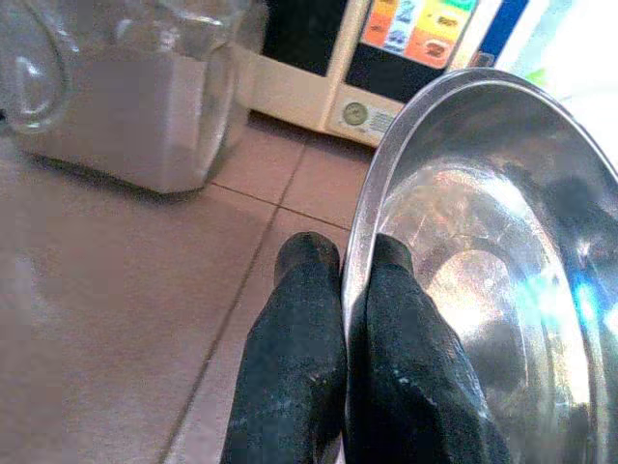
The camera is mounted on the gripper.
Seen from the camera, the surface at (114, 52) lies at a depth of 17.4 centimeters.
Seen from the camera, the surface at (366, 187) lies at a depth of 8.2 centimeters.
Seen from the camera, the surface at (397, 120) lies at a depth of 9.4 centimeters.
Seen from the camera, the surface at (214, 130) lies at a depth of 21.8 centimeters.
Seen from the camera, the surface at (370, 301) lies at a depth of 7.0 centimeters.
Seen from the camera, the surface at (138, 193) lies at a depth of 22.6 centimeters.
